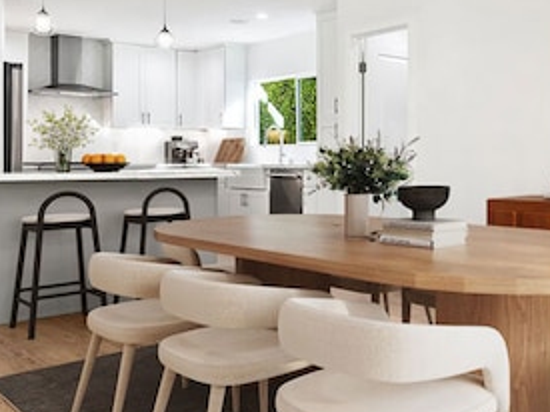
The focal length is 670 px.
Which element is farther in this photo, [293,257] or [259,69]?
[259,69]

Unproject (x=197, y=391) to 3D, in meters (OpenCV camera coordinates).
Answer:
(-0.32, 0.81, 3.17)

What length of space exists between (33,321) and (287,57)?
196 inches

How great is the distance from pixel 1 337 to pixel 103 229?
1.00m

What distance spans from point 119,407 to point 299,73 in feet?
20.1

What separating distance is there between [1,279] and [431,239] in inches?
132

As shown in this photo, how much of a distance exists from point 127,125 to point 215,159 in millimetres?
1222

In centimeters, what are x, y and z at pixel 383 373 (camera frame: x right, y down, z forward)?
(23, 35, 143)

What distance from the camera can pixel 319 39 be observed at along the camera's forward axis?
6.92 meters

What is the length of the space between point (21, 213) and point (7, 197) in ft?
0.45

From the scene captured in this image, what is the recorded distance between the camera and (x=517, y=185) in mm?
4431

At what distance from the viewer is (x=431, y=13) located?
16.5ft

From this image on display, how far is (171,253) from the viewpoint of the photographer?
3091mm

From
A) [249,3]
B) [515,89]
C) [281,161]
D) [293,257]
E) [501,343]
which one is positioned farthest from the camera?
[281,161]

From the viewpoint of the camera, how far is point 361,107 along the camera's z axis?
592 centimetres

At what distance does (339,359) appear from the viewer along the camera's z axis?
4.88 feet

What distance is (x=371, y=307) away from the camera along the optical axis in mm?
2141

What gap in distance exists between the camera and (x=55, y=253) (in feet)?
16.1

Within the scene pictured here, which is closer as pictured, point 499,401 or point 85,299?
point 499,401

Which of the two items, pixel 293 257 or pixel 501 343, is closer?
pixel 501 343

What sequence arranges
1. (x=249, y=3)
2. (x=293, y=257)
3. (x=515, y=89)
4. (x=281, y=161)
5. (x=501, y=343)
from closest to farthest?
(x=501, y=343), (x=293, y=257), (x=515, y=89), (x=249, y=3), (x=281, y=161)

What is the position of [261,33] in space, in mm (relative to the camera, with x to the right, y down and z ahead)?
(-140, -2104, 8198)

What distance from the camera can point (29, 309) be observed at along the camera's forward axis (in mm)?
4871
